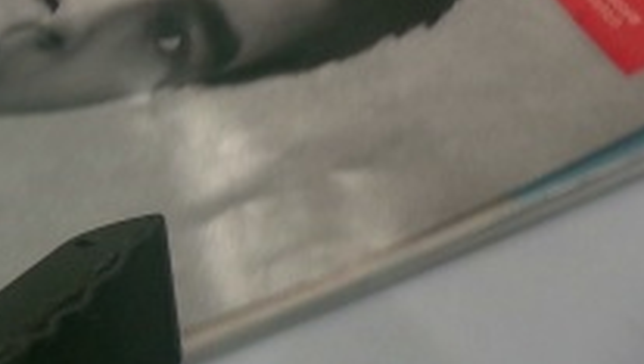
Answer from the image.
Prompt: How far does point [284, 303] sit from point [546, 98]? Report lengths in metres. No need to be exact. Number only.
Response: 0.07

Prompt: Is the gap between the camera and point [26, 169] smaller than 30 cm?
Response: yep

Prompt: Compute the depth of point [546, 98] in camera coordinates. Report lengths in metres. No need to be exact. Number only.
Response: 0.13

